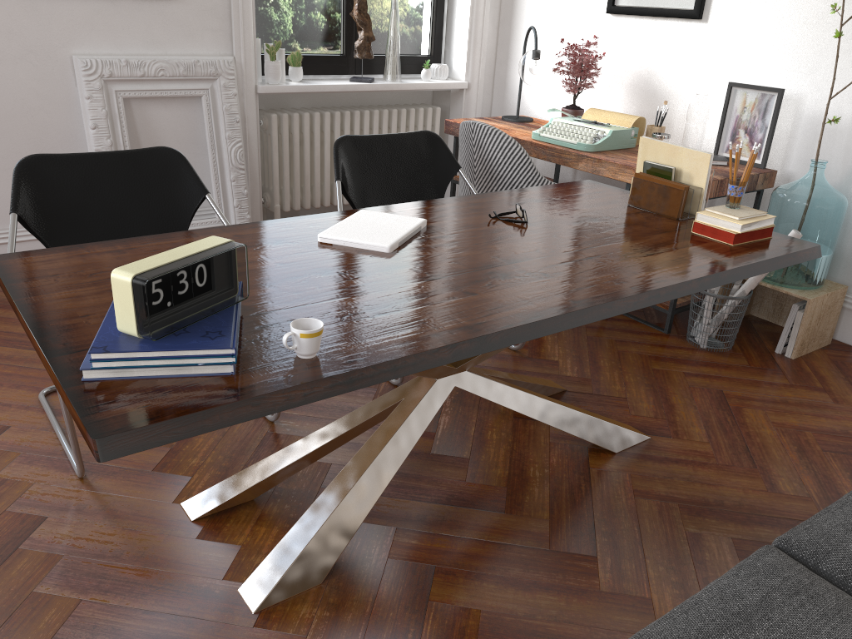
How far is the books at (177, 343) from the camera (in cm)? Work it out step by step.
Edges: (97, 331), (238, 329)
Physical size ~ 27.9 cm
Apparent size = sqrt((238 - 97)**2 + (331 - 329)**2) = 141 px
Focal length ~ 740 px
Depth = focal length * physical size / apparent size = 740 * 27.9 / 141 = 146.4 cm
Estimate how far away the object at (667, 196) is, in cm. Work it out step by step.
Edges: (629, 195), (694, 213)
Physical size ~ 24.2 cm
Apparent size = sqrt((694 - 629)**2 + (213 - 195)**2) = 67 px
Depth = focal length * physical size / apparent size = 740 * 24.2 / 67 = 267.3 cm
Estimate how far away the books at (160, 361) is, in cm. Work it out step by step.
Edges: (91, 345), (238, 344)
Physical size ~ 29.5 cm
Apparent size = sqrt((238 - 91)**2 + (345 - 344)**2) = 147 px
Depth = focal length * physical size / apparent size = 740 * 29.5 / 147 = 148.5 cm
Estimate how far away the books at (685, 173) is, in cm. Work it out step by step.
Edges: (636, 167), (708, 186)
Physical size ~ 27.0 cm
Apparent size = sqrt((708 - 636)**2 + (186 - 167)**2) = 74 px
Depth = focal length * physical size / apparent size = 740 * 27.0 / 74 = 270.0 cm
